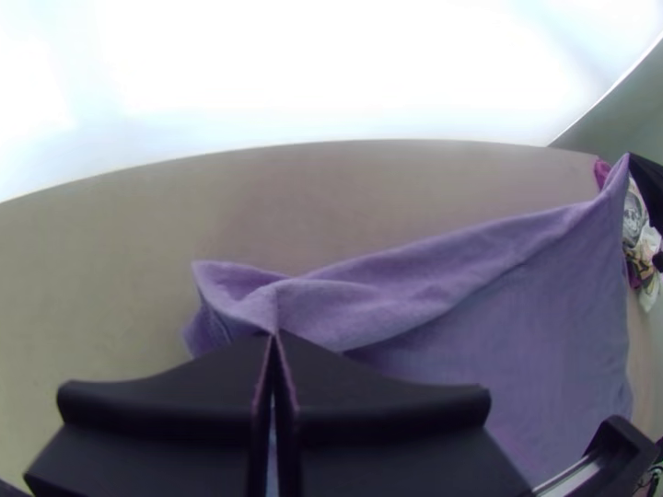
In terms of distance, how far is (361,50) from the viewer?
0.422 metres

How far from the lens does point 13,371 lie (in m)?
0.106

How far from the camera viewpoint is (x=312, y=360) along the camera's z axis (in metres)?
0.069

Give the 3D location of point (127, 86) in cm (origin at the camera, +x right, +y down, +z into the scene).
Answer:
(-26.8, -23.1, 32.9)

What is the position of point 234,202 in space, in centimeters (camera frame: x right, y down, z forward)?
(-6.1, -3.0, 19.5)

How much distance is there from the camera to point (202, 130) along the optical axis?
42.5cm

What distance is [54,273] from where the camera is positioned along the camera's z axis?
138 mm

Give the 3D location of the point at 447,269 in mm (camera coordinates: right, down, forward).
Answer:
(86, 15, 223)

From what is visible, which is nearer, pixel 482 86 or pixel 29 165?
pixel 29 165

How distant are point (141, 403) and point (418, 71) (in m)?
0.587

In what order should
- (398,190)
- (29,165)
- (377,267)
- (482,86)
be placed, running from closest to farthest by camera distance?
(377,267) → (398,190) → (29,165) → (482,86)

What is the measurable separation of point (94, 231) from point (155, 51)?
0.983 ft

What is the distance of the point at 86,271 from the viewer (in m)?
0.146

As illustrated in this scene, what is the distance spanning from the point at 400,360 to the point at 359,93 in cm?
43.9

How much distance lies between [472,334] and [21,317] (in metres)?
0.314

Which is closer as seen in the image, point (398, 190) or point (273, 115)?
point (398, 190)

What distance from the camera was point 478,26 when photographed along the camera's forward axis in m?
0.419

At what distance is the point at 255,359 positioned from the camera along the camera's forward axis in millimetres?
70

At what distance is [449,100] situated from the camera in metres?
0.545

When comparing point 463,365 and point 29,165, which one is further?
point 29,165

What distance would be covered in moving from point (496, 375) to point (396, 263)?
133 mm

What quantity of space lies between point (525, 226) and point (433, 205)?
3.90 inches

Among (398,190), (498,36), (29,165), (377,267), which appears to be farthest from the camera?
(498,36)
